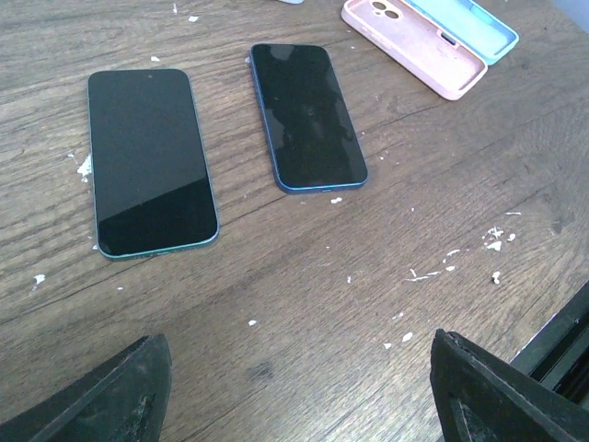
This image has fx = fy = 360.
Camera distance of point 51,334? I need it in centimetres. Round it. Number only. 19
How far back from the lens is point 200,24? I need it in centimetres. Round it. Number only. 32
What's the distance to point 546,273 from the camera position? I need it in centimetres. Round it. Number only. 28
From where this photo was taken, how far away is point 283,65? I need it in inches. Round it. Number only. 12
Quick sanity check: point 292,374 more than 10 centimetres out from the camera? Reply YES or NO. YES
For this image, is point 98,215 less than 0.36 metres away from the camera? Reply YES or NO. YES
